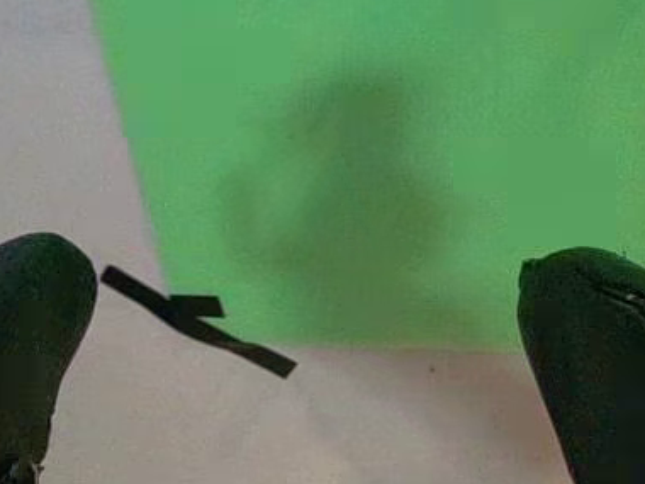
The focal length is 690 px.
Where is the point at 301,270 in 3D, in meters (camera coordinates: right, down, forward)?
(-0.011, 0.015, 0.356)

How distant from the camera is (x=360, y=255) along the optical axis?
0.347 meters

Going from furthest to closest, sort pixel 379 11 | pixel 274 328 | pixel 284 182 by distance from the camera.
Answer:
pixel 274 328, pixel 284 182, pixel 379 11

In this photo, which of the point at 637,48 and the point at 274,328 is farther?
the point at 274,328

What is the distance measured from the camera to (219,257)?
1.165 ft

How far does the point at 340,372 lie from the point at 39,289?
330 mm

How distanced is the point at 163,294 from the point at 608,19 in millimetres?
248

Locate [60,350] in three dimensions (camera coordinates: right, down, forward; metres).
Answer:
(-0.034, 0.014, 0.087)

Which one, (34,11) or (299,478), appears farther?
(299,478)

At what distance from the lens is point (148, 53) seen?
0.286 m

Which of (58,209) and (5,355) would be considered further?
(58,209)

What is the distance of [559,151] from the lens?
0.989 ft

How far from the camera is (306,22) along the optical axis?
0.274 m

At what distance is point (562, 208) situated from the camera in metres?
0.318

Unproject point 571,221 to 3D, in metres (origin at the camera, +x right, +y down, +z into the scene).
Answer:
(0.110, -0.009, 0.322)

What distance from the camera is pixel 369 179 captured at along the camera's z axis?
318 millimetres

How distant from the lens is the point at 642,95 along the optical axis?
28.3 cm

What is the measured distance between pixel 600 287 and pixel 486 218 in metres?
0.244

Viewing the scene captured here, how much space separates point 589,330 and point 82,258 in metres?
0.068

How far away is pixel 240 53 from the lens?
0.284 meters

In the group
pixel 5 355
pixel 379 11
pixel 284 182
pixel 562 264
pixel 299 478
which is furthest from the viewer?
pixel 299 478

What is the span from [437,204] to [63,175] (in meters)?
0.180

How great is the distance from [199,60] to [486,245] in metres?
0.158
